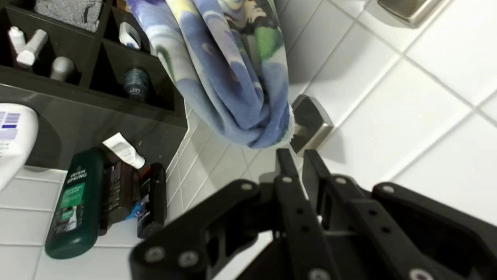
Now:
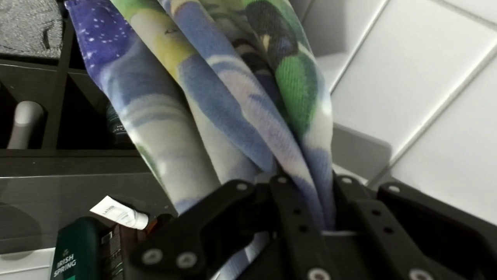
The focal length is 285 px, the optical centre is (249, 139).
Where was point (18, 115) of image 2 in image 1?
[56, 65]
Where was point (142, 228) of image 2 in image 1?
[138, 167]
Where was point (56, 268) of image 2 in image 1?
[70, 177]
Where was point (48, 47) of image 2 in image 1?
[86, 21]
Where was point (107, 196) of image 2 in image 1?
[118, 133]
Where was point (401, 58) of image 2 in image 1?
[317, 32]
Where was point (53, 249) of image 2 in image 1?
[64, 171]
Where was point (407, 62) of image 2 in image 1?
[319, 34]
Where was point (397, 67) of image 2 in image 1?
[315, 37]
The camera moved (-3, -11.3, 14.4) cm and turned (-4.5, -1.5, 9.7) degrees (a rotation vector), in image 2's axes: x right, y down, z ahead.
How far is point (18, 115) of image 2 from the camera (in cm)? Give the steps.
Match in image 1: (56, 65)
Lens distortion: small
Without the rotation = (56, 65) rotated by (4.5, 1.5, -9.7) degrees = (52, 76)
Parallax in y = 76 - 115 = -39 px
Pixels from centre = 76 - 139 = -63 px
Depth = (focal length · move down - pixels from centre · move ahead) / parallax = (285 · (-11.3) - (-63) · 14.4) / (-39) = (-3220.5 - (-907.2)) / (-39) = -2313.3 / (-39) = 59.3 cm
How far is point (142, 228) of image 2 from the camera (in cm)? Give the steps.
Match in image 1: (138, 167)
Lens distortion: small
Without the rotation = (138, 167) rotated by (4.5, 1.5, -9.7) degrees = (152, 162)
Parallax in y = 162 - 228 = -66 px
Pixels from centre = 162 - 139 = 23 px
Depth = (focal length · move down - pixels from centre · move ahead) / parallax = (285 · (-11.3) - 23 · 14.4) / (-66) = (-3220.5 - 331.2) / (-66) = -3551.7 / (-66) = 53.8 cm
